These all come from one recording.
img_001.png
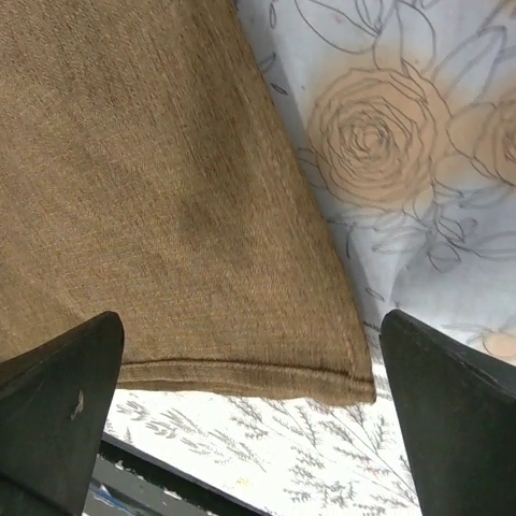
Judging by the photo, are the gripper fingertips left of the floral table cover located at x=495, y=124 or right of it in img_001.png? Left
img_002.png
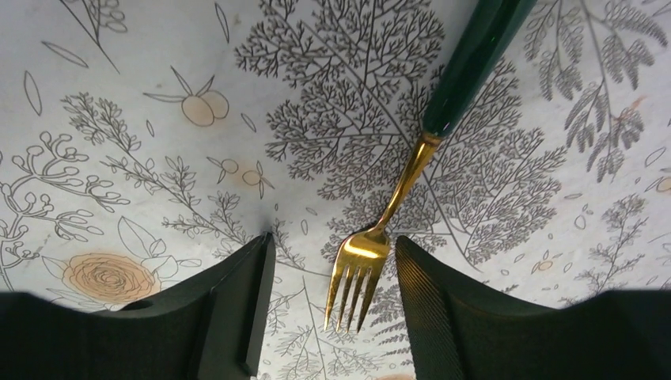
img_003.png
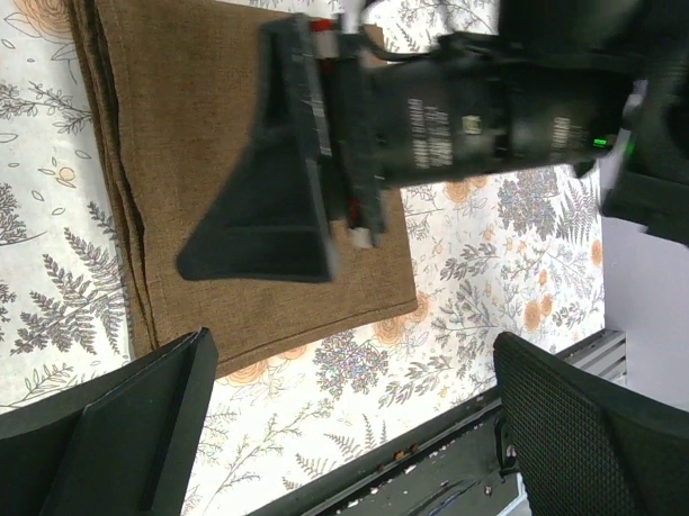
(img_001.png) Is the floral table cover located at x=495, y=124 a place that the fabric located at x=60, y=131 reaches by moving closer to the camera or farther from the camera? Closer
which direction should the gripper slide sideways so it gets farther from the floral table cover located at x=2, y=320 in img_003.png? Right
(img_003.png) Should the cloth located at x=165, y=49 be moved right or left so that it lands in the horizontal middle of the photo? Right
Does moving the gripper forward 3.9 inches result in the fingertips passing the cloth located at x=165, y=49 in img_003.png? Nope
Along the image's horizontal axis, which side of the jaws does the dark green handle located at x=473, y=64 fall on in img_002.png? Right
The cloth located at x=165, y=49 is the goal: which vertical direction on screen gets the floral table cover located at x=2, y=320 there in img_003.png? Up
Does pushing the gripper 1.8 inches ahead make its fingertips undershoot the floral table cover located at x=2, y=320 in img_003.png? Yep
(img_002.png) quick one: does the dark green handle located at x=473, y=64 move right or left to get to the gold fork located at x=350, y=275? Left
